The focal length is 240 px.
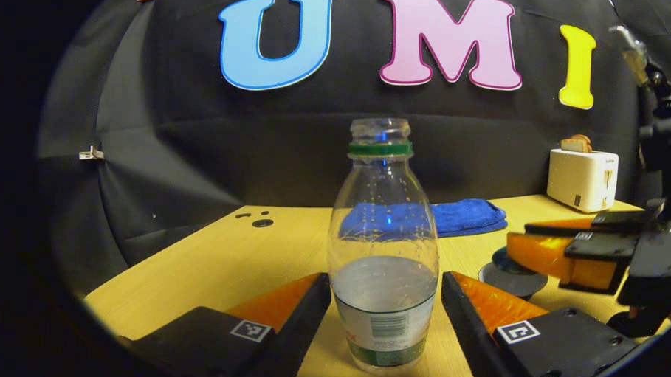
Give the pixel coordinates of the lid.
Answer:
[515,271]

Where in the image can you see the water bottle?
(383, 253)

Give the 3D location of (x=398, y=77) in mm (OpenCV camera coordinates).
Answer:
(126, -270, 447)

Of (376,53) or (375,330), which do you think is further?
(376,53)

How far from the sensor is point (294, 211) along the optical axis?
2.040 feet

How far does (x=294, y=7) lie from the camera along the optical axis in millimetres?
403

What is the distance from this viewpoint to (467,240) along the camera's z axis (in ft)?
1.256

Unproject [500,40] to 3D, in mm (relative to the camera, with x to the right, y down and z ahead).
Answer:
(374, -403, 360)

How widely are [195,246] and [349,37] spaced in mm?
605

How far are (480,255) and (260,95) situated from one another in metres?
0.584

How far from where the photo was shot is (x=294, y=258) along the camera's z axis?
397 mm

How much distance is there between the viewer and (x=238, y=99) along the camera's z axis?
0.519 metres

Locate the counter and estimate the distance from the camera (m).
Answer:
(219, 268), 0.360 m

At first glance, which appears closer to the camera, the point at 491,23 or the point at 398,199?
the point at 398,199

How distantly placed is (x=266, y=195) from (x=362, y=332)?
56.6 cm

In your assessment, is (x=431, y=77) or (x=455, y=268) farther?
(x=431, y=77)

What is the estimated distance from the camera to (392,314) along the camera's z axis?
4.42 inches

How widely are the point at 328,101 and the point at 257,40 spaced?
0.257 metres

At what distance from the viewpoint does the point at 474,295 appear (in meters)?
0.103

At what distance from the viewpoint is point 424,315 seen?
12.0cm
